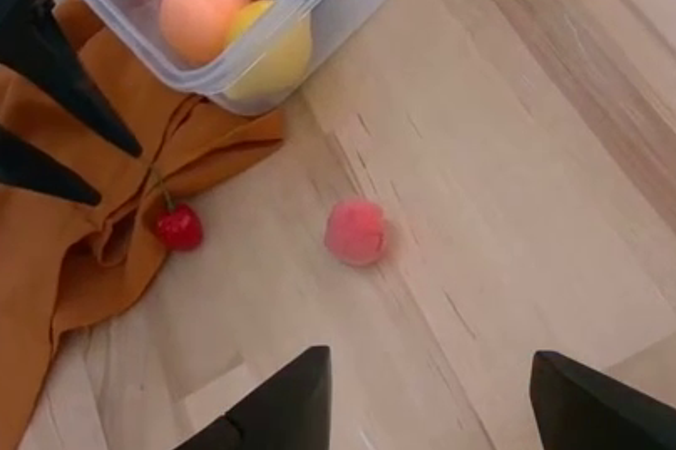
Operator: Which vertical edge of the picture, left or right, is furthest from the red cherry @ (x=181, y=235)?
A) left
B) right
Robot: B
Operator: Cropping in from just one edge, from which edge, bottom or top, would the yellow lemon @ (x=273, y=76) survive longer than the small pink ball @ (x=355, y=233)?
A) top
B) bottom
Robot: B
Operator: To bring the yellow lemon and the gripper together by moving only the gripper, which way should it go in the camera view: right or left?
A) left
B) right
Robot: A
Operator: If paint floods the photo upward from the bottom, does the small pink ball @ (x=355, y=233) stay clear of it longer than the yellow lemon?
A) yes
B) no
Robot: B
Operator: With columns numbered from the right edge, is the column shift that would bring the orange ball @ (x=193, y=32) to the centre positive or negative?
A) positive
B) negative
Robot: B
